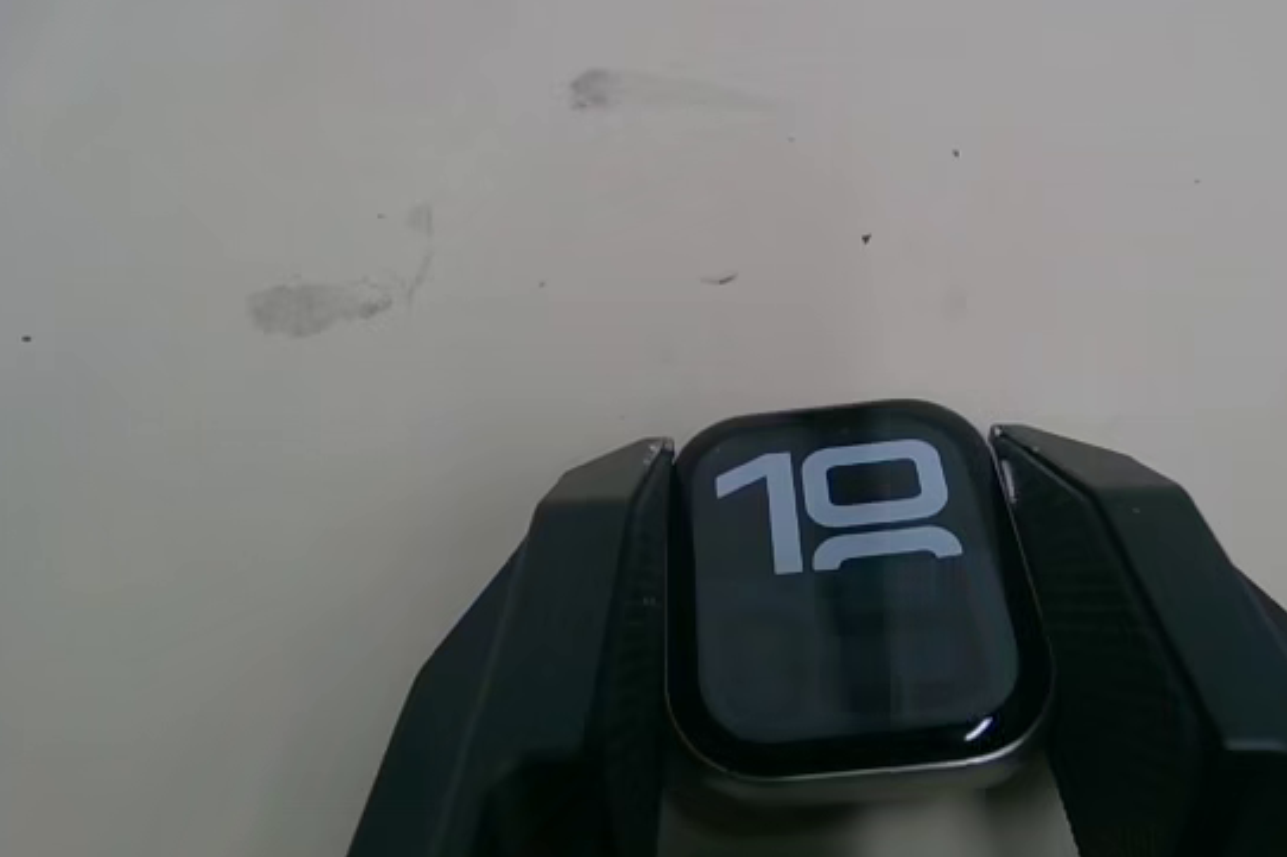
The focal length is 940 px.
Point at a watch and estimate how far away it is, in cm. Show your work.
Location: (848, 618)
Endpoints: (831, 406), (869, 779)
Size in pixels = √((869 − 831)² + (779 − 406)²) = 375 px
True size ≈ 3.6 cm
Distance from the camera = focal length × true size ÷ size in pixels = 940 × 3.6 ÷ 375 = 9.0 cm
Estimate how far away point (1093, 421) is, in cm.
12.0
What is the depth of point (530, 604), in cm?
6.8
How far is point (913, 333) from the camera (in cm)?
12.8
